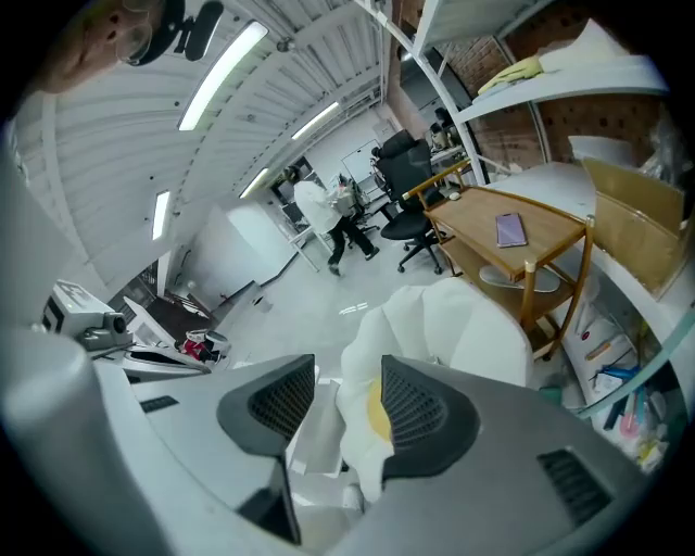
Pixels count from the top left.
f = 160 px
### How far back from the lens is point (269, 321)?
2554 mm

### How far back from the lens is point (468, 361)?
361 mm

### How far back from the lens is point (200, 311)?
4506 mm

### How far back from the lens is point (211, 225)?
3859 mm

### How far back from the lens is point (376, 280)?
1739 mm

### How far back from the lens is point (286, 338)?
1896 mm

